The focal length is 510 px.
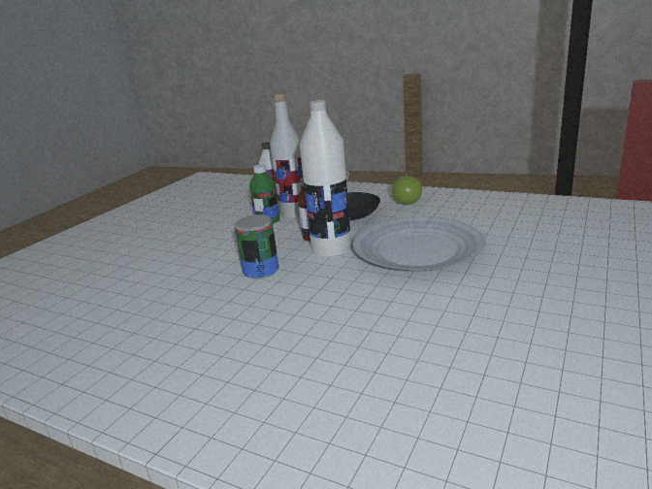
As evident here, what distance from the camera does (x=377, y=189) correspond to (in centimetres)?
145.0

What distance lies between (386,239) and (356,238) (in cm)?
7.2

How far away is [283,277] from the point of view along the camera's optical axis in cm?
100.8

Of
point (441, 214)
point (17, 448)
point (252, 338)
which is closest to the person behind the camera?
point (252, 338)

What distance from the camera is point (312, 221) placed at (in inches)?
41.85

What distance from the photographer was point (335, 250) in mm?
1075

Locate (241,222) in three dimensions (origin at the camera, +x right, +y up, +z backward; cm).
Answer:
(-16.5, 4.3, -99.7)

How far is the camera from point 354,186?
149.4 centimetres

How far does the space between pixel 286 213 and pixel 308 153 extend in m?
0.330

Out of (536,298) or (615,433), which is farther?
(536,298)

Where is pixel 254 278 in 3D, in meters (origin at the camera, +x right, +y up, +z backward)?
(-0.141, -0.068, -1.015)

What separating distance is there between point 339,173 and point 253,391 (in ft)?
1.575

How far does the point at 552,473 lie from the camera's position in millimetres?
540

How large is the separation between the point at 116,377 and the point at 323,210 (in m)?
0.489

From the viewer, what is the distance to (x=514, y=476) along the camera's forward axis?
541mm

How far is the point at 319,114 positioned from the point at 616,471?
29.01 inches

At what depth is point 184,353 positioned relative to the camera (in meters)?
0.805

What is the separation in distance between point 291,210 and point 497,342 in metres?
0.684

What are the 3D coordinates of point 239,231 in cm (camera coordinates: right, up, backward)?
(-16.5, 2.5, -97.8)

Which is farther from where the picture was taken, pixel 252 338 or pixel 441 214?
pixel 441 214

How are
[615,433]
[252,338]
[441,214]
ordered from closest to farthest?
[615,433] → [252,338] → [441,214]

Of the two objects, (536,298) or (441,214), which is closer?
(536,298)

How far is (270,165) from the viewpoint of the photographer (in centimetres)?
138.6
